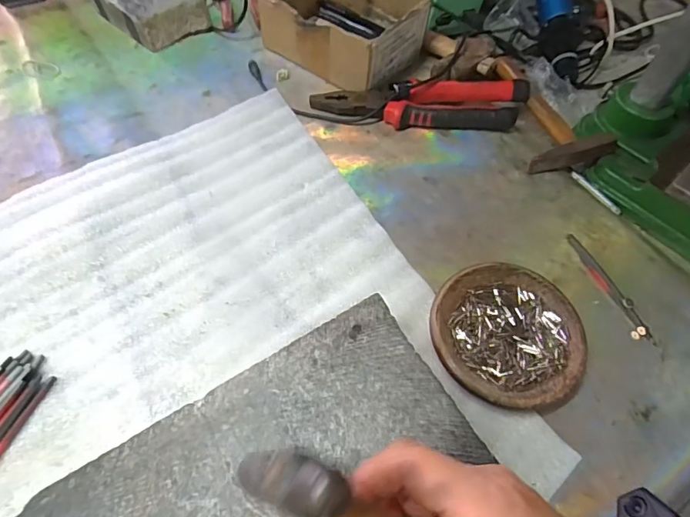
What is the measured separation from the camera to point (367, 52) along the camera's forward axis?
45.7cm

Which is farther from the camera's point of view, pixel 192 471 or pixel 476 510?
pixel 192 471

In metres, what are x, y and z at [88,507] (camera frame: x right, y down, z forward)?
(-0.126, 0.123, 0.226)

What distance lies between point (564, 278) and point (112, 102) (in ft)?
1.570

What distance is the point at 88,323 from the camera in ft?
1.116

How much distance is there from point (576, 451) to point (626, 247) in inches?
7.63

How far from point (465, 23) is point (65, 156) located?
486 millimetres

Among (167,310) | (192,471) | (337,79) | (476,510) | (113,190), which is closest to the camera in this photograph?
(476,510)

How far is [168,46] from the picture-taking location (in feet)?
1.794

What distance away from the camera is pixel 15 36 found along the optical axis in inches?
21.58

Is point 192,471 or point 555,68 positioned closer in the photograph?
point 192,471

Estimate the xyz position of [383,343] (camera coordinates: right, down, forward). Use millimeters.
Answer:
(24, 52, 284)

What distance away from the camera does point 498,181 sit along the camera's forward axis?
447mm

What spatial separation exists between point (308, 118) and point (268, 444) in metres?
0.344

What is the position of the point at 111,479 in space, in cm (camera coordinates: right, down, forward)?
(-11.9, 11.3, 23.4)

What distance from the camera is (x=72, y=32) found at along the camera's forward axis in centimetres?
54.8

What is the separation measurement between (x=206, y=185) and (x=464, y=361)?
0.889ft

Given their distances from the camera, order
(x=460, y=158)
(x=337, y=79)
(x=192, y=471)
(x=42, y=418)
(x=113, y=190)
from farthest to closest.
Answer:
(x=337, y=79)
(x=460, y=158)
(x=113, y=190)
(x=42, y=418)
(x=192, y=471)

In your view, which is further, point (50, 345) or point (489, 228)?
point (489, 228)

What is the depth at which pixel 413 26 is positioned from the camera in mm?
501

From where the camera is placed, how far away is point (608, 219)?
0.426 metres

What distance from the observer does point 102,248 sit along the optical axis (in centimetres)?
37.2

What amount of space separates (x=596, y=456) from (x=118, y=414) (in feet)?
1.051
